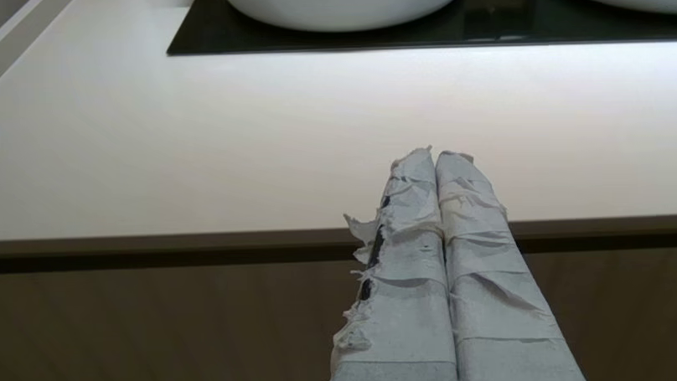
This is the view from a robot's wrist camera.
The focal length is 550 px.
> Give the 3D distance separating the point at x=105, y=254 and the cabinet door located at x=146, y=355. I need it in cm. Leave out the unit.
13.0
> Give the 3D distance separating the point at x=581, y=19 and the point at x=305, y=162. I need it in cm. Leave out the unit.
40.0
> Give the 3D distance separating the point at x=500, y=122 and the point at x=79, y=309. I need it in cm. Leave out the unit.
40.5
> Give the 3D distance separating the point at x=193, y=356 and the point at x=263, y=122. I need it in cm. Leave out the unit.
22.9
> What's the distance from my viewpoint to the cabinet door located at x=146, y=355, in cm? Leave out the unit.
53.0
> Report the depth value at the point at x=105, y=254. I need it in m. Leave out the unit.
0.453
